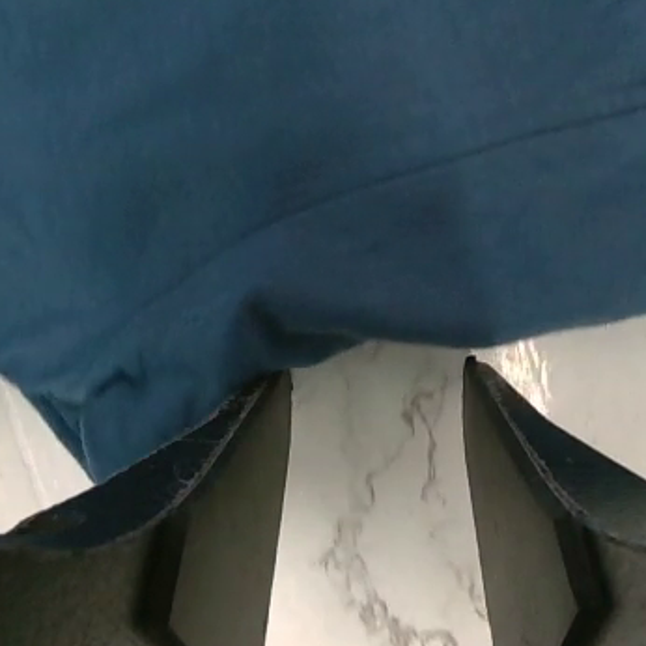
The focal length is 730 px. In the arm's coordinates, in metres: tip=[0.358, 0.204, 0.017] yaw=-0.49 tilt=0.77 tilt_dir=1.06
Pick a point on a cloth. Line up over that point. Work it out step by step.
Cloth: pixel (170, 114)
Spot straight below the gripper: (375, 375)
Offset right in the image ≈ -0.039 m
Offset up in the image ≈ 0.053 m
Image right, in the arm's axes = (cos(yaw), sin(yaw)) = (cos(-0.49), sin(-0.49)) = (0.882, -0.471)
Image up, in the arm's axes = (-sin(yaw), cos(yaw)) = (0.471, 0.882)
Move = offset right × image right + offset up × image up = -0.039 × (0.882, -0.471) + 0.053 × (0.471, 0.882) = (-0.009, 0.065) m
New position = tip + move = (0.358, 0.204) + (-0.009, 0.065) = (0.349, 0.269) m
Length of the move = √((-0.009)² + 0.065²) = 0.066 m
Already lined up (within 0.02 m)? 0.066 ≥ 0.02, so no
